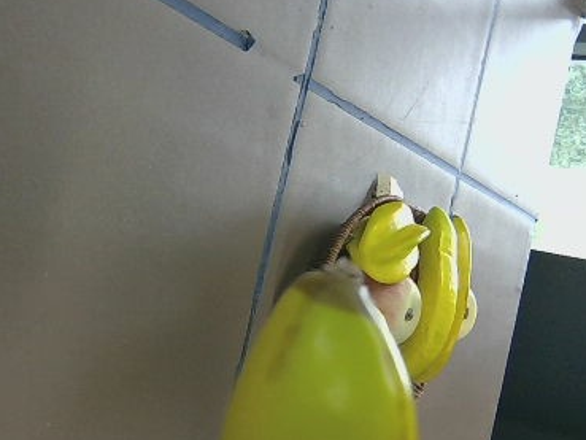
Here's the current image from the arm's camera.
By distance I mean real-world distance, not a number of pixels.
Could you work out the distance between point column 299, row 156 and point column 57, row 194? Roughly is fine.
27 centimeters
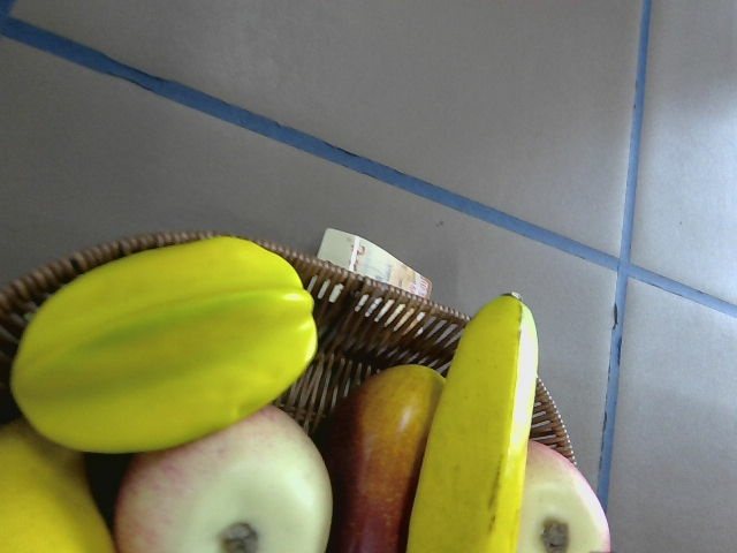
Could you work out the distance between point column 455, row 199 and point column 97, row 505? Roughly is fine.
24 centimeters
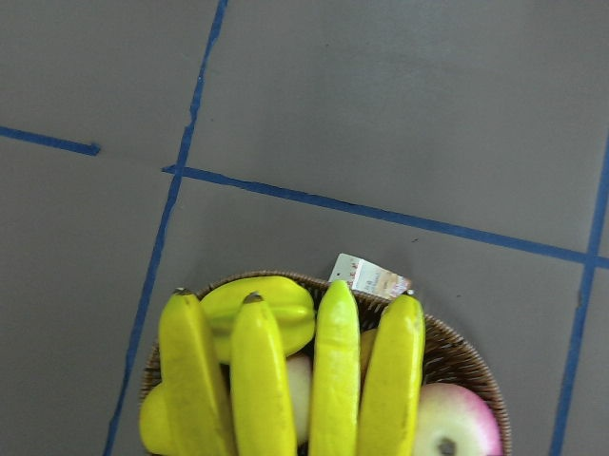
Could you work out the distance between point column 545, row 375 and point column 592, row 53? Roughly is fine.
31 centimeters
